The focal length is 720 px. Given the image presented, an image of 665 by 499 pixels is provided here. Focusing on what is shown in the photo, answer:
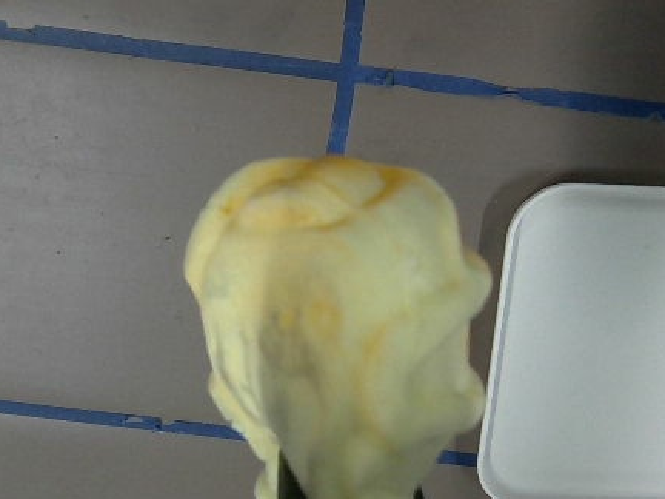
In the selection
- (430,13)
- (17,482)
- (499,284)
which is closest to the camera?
(430,13)

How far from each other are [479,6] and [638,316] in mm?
212

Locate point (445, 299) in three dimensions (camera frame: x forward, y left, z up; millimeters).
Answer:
(140, -22, -10)

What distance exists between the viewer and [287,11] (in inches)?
15.19

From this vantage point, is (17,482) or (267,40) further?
(17,482)

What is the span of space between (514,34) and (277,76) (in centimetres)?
13.2

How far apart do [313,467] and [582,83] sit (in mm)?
337

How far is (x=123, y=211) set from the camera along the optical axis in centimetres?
41.7

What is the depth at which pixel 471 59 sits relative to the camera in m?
0.399

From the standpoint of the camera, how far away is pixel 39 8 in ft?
1.242

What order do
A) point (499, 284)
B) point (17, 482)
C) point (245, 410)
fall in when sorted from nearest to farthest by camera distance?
point (245, 410)
point (499, 284)
point (17, 482)

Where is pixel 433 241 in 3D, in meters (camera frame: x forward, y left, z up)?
(0.141, -0.020, 0.002)

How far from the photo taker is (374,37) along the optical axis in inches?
15.45

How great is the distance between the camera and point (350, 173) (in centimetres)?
14.5

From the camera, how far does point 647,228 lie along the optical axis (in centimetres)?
43.3

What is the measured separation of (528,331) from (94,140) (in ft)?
0.935

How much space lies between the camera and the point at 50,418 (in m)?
0.460

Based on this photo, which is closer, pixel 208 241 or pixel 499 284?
pixel 208 241

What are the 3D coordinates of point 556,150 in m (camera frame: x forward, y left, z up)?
(0.417, -0.128, 0.057)

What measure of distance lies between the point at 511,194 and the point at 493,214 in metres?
0.016

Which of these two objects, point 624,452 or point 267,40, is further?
point 624,452

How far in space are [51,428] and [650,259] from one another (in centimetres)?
39.0

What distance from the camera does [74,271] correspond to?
1.405 ft
